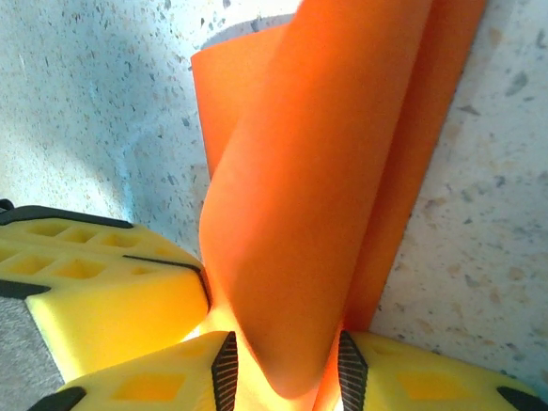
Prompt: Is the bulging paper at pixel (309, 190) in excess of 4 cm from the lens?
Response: Yes

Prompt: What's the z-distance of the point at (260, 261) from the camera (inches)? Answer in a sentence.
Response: Along the camera's viewing axis, the point at (260, 261) is 3.9 in out.

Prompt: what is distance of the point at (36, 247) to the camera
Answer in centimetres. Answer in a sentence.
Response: The range from the camera to the point at (36, 247) is 10.1 cm.

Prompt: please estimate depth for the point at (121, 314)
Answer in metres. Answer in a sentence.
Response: The distance between the lens and the point at (121, 314) is 0.088 m.

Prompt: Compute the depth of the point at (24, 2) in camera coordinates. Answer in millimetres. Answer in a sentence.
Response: In camera coordinates, the point at (24, 2) has a depth of 213 mm.

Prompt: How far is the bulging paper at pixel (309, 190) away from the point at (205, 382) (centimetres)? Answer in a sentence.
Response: The straight-line distance between the bulging paper at pixel (309, 190) and the point at (205, 382) is 4.3 cm.

